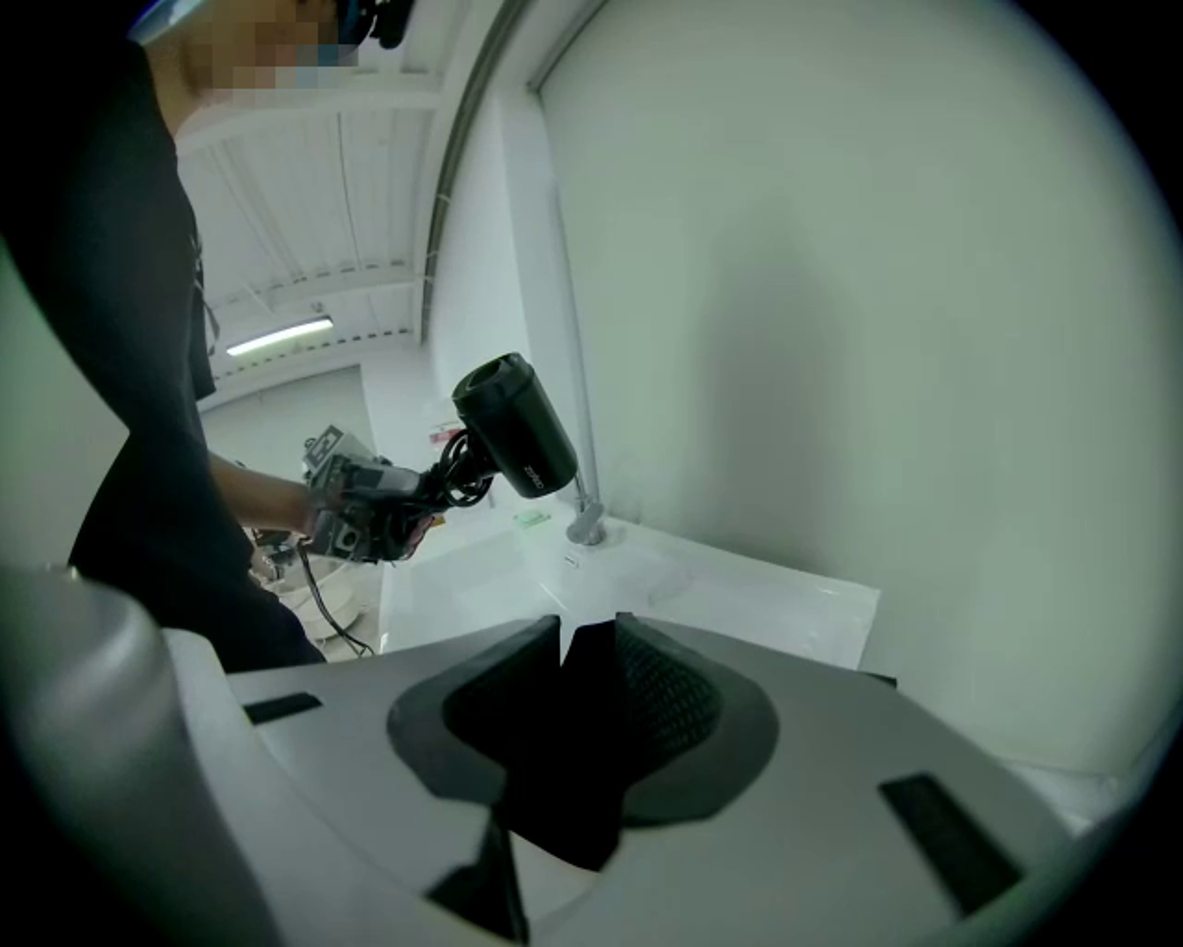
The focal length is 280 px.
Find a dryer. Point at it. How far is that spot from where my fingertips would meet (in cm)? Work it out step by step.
Where the fingertips would meet: pixel (572, 608), depth ≈ 10.7 cm
Dryer: pixel (520, 426), depth ≈ 24.3 cm
Ahead = object depth - fingertip depth = 24.3 - 10.7 = 13.6 cm
Right of the fingertips ≈ -5.5 cm
Down from the fingertips ≈ -9.8 cm
Straight-line distance = √(ahead² + right² + down²) = √(13.6² + (-5.5)² + (-9.8)²) = 17.6 cm
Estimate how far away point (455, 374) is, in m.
1.832
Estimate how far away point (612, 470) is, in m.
0.823
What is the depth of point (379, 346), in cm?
335.9
